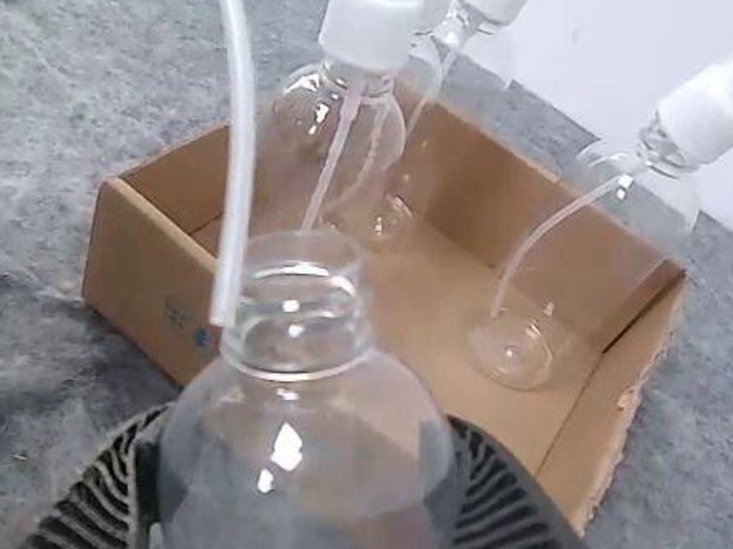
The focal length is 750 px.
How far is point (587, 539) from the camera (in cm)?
25.2
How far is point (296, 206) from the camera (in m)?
0.209
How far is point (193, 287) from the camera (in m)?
0.206
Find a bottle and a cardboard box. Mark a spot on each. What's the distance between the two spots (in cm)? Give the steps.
Bottle: pixel (642, 183), depth ≈ 22.5 cm
Cardboard box: pixel (148, 277), depth ≈ 21.7 cm
Difference across the image ≈ 14.9 cm
Depth difference = 22.5 - 21.7 = 0.8 cm
Total distance = sqrt(difference across the image^2 + depth difference^2) = sqrt(14.9^2 + 0.8^2) = 14.9 cm
